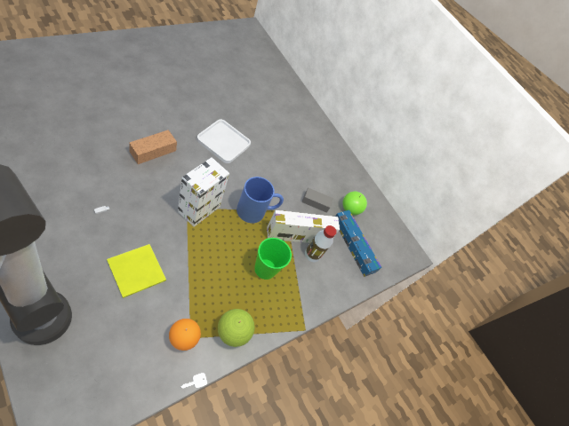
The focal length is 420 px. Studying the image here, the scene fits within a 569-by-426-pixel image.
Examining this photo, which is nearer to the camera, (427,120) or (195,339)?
(195,339)

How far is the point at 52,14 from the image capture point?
2267mm

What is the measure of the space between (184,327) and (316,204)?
0.523 m

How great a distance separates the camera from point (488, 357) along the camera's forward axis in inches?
74.44

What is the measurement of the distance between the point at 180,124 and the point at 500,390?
1740 mm

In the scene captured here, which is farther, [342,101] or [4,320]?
[342,101]

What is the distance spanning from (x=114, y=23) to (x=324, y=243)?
2.047m

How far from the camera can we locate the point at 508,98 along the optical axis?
2.986 ft

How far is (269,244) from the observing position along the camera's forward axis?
103.9 centimetres

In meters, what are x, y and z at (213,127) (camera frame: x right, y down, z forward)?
(-0.217, -0.263, 1.280)

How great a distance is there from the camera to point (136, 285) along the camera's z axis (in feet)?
3.154

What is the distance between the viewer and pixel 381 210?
4.255ft

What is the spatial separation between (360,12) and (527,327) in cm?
136.9

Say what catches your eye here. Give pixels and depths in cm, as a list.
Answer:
- tray [223,141]: 126.1 cm
- box [152,146]: 113.2 cm
- tile [136,271]: 97.8 cm
- mug [260,193]: 114.7 cm

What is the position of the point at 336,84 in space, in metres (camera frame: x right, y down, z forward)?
(0.170, -0.420, 1.363)

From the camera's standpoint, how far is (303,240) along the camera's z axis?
114.8 cm

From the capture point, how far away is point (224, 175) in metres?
1.006

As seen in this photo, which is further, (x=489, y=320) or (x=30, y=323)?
(x=489, y=320)
